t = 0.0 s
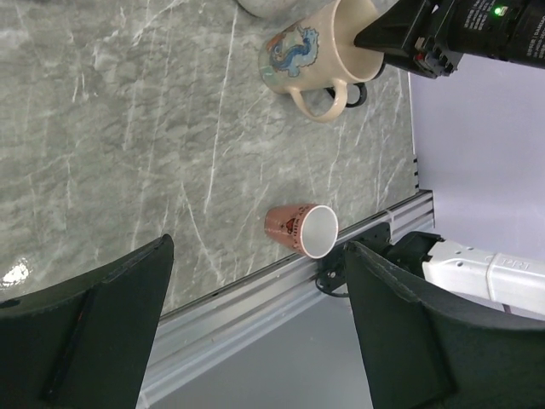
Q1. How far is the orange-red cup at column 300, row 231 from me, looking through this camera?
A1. Roughly 39.9 cm.

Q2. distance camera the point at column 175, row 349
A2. Looks like 40.8 cm.

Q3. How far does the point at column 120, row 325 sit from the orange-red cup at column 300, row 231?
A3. 31.0 cm

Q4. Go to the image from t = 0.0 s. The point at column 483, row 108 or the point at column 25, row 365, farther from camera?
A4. Looks like the point at column 483, row 108.

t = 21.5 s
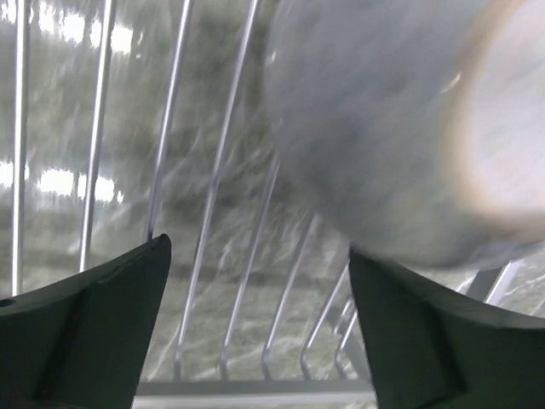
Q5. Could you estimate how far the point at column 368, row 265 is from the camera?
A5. Roughly 11.9 cm from the viewpoint.

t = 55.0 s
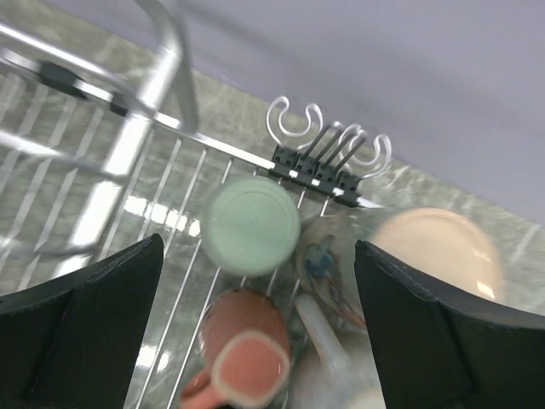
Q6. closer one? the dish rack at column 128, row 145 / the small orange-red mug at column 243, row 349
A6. Pretty sure it's the dish rack.

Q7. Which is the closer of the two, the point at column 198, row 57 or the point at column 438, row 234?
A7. It's the point at column 438, row 234.

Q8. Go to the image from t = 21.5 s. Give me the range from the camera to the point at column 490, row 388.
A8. The depth is 5.8 cm.

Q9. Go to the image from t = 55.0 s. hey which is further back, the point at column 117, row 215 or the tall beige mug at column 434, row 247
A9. The more distant is the point at column 117, row 215.

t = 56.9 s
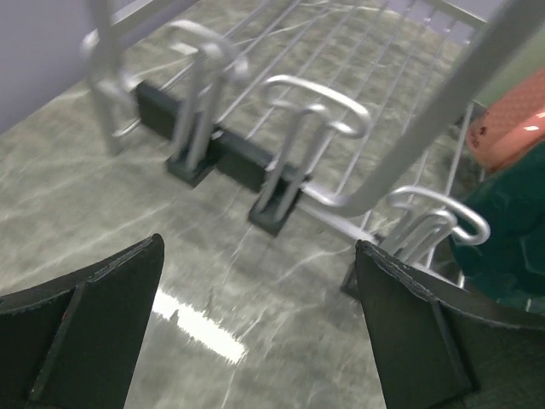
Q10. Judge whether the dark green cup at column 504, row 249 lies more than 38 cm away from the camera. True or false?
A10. False

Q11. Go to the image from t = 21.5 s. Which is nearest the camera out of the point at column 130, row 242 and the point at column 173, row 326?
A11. It looks like the point at column 130, row 242 is nearer.

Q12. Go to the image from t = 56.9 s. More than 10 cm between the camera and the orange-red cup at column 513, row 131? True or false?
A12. True

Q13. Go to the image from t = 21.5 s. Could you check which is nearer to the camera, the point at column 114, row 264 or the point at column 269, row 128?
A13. the point at column 114, row 264

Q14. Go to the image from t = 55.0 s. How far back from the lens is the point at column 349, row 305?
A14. 19.1 cm, roughly.

